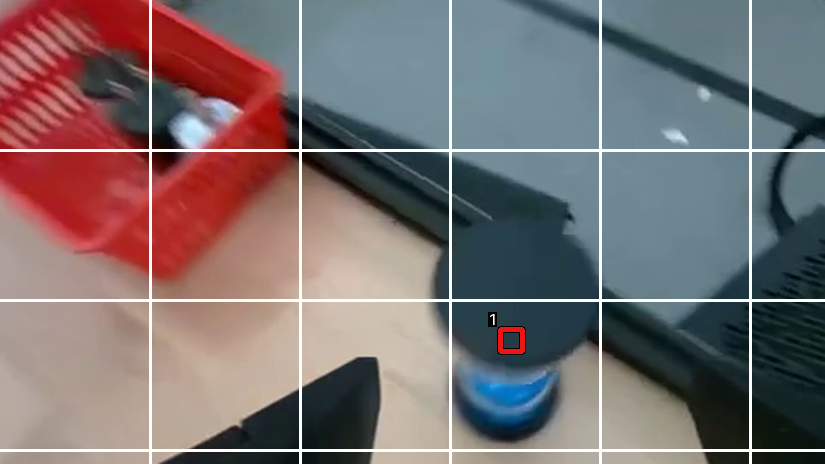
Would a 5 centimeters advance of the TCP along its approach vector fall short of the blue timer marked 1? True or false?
False.
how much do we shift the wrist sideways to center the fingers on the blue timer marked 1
0.3 centimeters to the left.
